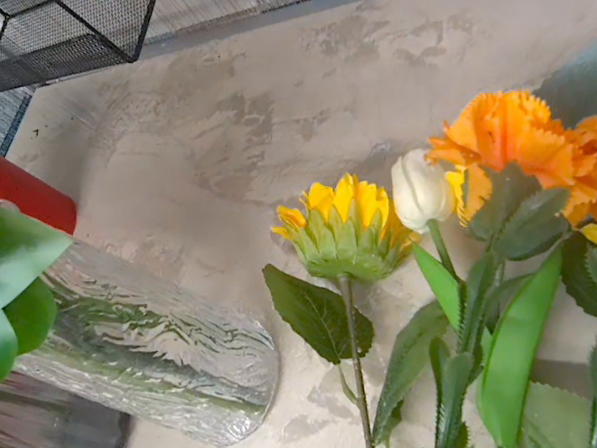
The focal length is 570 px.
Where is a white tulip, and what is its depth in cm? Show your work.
Location: (420, 190)
Endpoints: (400, 158), (435, 221)
Apparent size = sqrt((435 - 400)**2 + (221 - 158)**2) = 72 px
Physical size ~ 3.9 cm
Distance = focal length * physical size / apparent size = 570 * 3.9 / 72 = 30.9 cm
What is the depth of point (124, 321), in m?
0.294
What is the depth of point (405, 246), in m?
0.345
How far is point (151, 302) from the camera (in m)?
0.311
